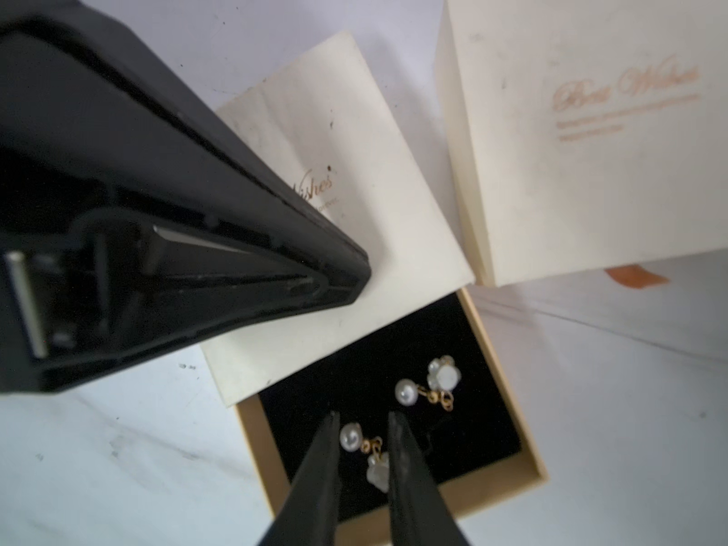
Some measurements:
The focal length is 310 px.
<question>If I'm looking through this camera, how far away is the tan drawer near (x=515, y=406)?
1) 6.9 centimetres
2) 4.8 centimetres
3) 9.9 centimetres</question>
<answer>3)</answer>
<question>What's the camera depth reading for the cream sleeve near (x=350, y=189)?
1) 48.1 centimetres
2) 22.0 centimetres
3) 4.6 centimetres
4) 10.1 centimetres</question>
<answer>4)</answer>
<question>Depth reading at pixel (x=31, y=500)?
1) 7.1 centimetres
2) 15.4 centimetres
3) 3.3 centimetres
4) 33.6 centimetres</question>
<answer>2)</answer>
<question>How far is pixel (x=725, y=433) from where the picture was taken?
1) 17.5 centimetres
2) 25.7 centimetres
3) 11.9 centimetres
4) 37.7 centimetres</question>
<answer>3)</answer>
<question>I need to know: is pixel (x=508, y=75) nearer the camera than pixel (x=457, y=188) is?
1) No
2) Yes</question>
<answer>2)</answer>
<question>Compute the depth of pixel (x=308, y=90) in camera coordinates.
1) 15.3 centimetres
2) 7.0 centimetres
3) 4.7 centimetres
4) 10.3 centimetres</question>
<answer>4)</answer>
